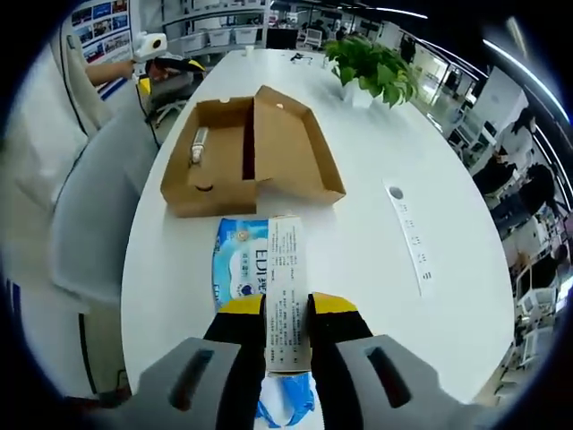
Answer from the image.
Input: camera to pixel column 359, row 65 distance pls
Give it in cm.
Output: Estimated at 45.2 centimeters.
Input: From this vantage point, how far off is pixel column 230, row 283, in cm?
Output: About 23.7 centimeters from the camera.
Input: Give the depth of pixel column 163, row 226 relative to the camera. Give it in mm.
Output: Close to 301 millimeters.
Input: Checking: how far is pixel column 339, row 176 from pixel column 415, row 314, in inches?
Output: Looks like 12.2 inches.
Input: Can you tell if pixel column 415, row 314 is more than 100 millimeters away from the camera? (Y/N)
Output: Y
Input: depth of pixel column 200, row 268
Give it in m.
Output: Depth: 0.273 meters.
